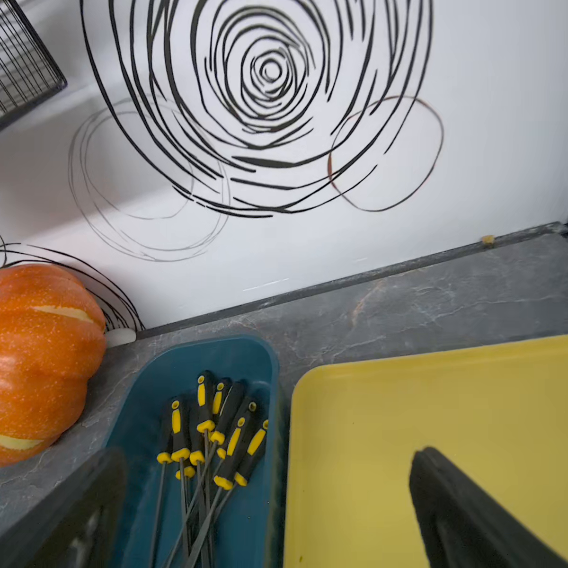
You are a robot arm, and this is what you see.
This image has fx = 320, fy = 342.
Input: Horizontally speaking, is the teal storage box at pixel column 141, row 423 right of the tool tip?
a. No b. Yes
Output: a. No
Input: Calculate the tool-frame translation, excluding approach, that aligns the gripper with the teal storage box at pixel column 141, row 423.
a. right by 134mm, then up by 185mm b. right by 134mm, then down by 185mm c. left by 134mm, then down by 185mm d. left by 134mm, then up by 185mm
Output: c. left by 134mm, then down by 185mm
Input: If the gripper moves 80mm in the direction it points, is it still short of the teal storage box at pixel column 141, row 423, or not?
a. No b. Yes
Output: b. Yes
